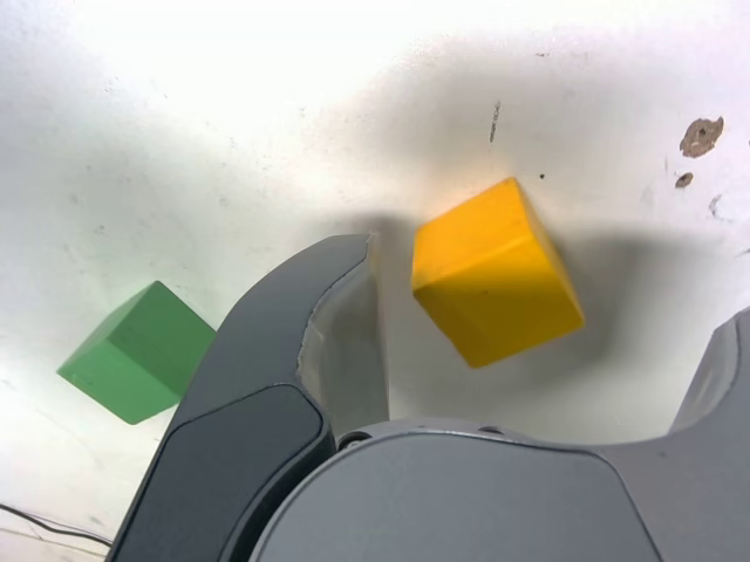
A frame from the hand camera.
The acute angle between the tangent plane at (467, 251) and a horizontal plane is 87°.
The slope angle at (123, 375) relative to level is 2°.
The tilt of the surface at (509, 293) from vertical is 89°.
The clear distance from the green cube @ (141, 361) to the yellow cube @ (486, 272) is 109 millimetres.
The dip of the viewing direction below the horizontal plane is 54°.
